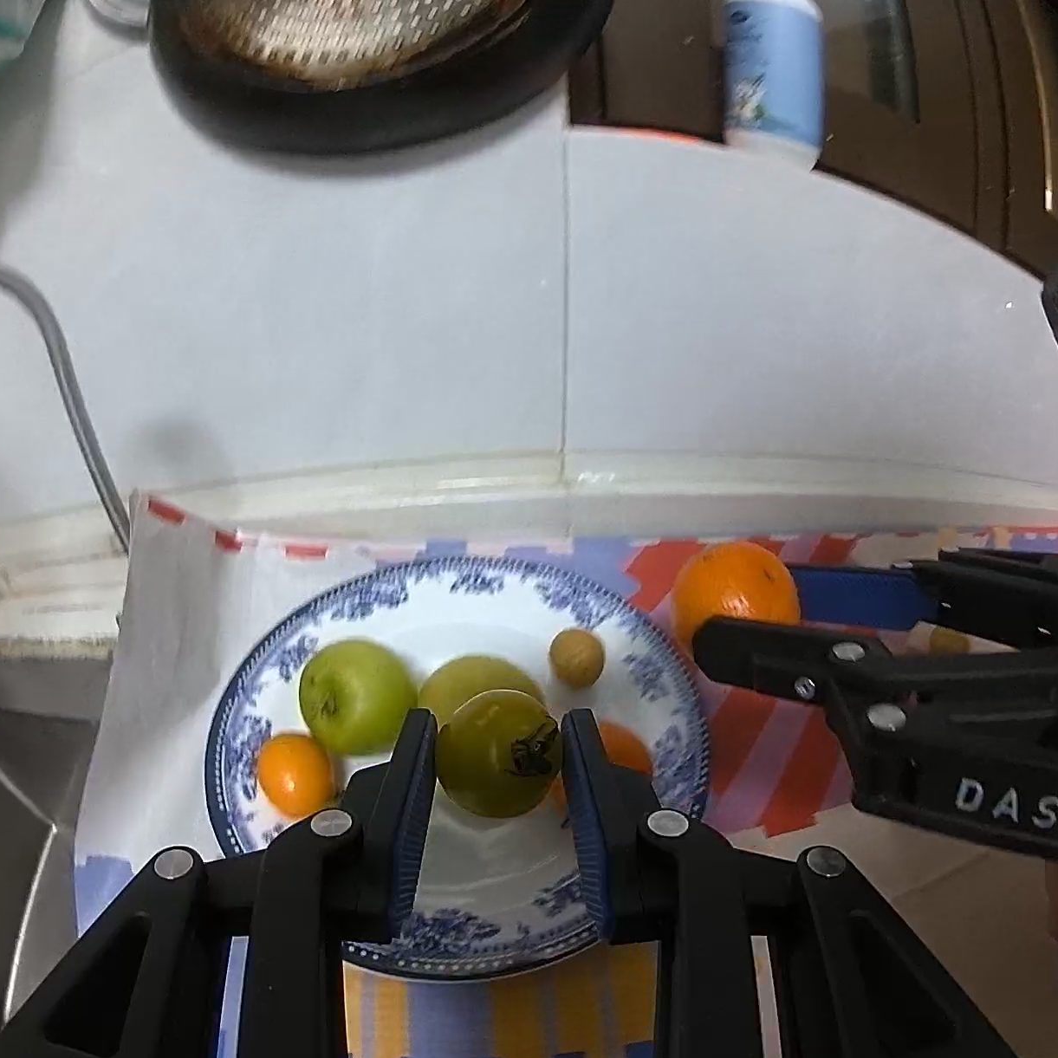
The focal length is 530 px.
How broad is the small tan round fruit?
1.1 in.
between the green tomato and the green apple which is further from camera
The green apple.
